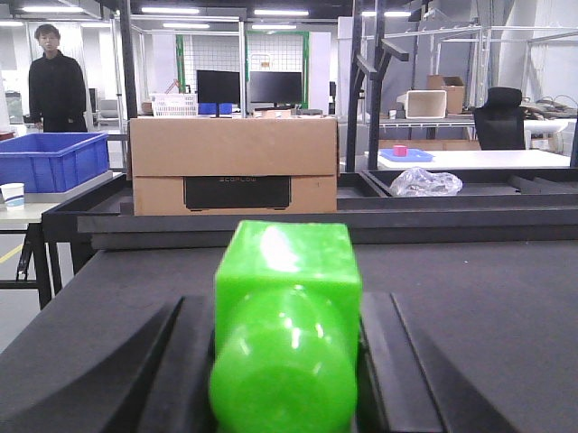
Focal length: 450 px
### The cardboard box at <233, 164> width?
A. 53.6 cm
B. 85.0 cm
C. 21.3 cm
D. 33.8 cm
C

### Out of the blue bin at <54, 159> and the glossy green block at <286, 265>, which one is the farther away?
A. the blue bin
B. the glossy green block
A

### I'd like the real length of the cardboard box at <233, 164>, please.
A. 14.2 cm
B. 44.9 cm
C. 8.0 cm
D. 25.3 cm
B

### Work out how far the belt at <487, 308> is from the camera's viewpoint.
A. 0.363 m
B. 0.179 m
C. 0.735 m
C

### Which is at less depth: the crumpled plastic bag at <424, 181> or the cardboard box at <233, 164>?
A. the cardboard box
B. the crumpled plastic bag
A

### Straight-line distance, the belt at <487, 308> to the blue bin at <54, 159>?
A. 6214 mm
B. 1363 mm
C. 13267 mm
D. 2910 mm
B

